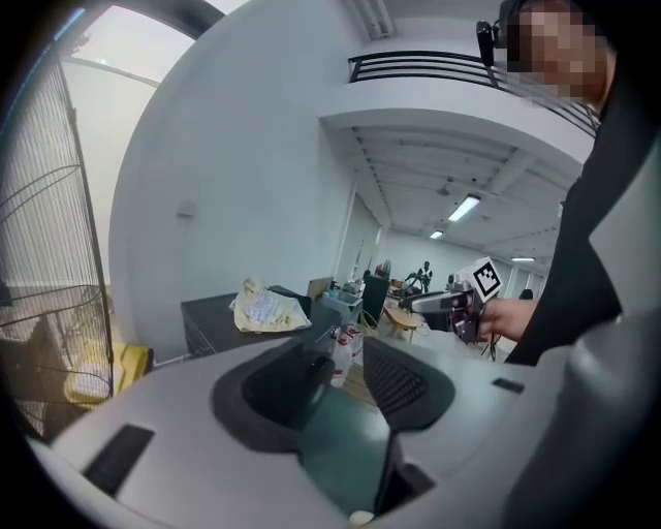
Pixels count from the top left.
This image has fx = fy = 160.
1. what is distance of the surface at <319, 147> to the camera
133.7 centimetres
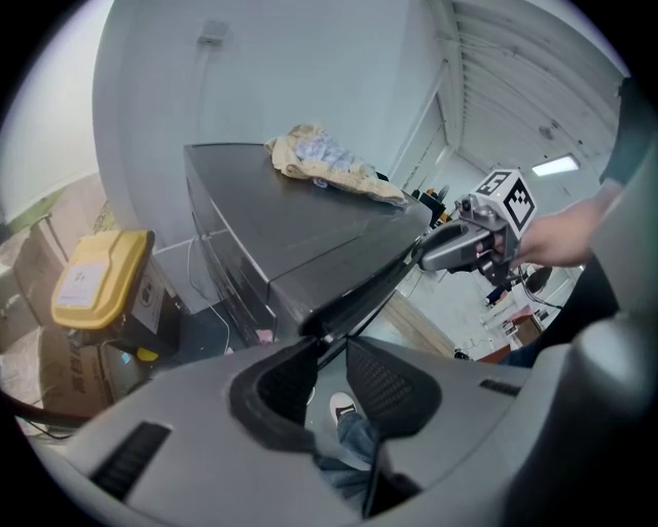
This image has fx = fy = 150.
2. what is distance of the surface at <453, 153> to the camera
310.9 centimetres
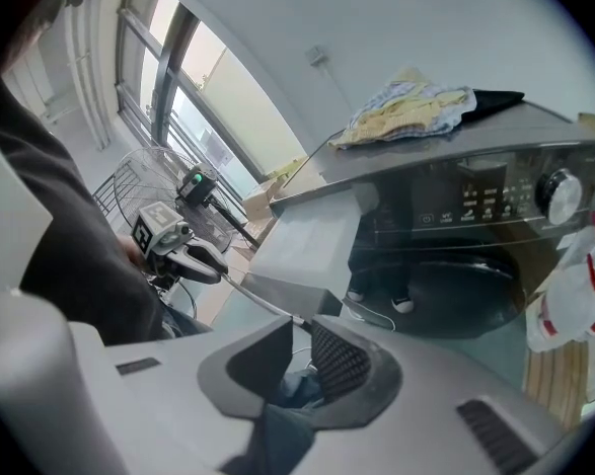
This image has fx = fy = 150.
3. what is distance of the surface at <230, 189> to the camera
230.0 centimetres
